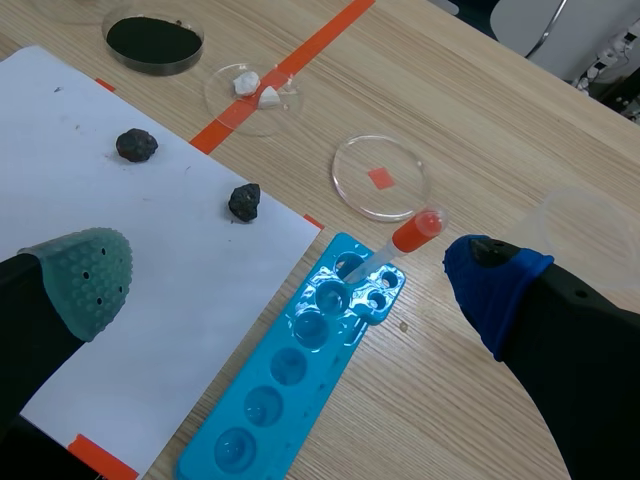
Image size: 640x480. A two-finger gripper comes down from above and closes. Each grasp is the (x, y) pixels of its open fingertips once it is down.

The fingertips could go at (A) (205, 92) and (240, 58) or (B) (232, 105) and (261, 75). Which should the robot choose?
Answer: B

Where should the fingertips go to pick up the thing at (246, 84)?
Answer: [[218, 106], [273, 72]]

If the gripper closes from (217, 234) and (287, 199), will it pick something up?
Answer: No

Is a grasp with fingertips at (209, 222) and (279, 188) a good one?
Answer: Yes

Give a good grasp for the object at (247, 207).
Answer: [[214, 202], [272, 208]]

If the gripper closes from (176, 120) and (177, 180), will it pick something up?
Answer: No

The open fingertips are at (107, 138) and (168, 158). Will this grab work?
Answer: Yes

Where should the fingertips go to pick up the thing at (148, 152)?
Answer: [[123, 181], [150, 120]]

